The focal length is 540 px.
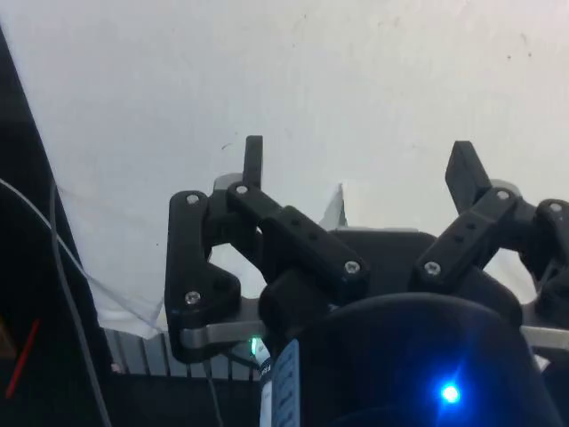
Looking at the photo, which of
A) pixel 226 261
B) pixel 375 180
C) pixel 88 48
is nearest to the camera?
pixel 88 48

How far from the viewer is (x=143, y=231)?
0.77 metres

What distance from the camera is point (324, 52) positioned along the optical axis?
0.57 meters

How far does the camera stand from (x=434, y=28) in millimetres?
543

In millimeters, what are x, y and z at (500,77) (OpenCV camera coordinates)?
(227, -155, 579)

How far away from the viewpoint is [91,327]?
0.95 m

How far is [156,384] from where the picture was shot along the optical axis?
108.0cm

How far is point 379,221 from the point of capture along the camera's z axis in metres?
0.74

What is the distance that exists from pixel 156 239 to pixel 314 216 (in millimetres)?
234

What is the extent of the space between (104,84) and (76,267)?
0.35 meters

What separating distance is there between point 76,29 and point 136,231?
0.986 ft

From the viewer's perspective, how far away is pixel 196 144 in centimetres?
66.0

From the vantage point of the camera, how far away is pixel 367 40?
0.56 metres

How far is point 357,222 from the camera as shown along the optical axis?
2.407 ft

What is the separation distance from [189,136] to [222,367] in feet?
1.76

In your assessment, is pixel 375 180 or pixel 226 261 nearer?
pixel 375 180

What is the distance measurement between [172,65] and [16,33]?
0.531 ft

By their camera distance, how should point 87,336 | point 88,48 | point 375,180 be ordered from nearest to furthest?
point 88,48 < point 375,180 < point 87,336

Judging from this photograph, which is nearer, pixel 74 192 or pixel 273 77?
pixel 273 77

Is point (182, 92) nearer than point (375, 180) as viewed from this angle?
Yes

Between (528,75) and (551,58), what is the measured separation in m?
0.03

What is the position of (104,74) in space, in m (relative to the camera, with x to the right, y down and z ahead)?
(-0.199, -0.163, 0.597)

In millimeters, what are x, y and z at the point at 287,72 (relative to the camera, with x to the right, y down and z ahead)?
(2, -163, 585)
